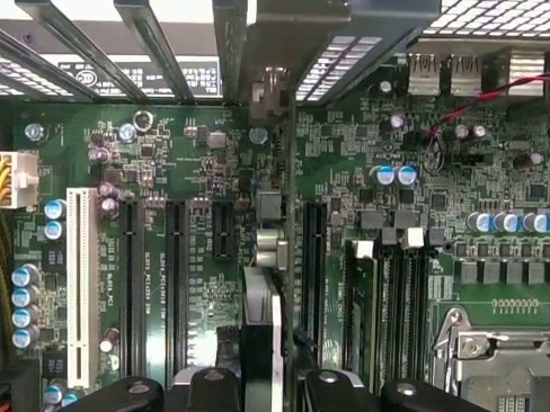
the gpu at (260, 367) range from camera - 12.5 cm
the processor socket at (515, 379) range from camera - 21.2 cm
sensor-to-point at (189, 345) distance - 20.0 cm
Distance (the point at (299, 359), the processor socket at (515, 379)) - 13.9 cm
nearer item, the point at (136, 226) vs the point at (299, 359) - The point at (299, 359)
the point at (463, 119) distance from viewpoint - 20.5 cm
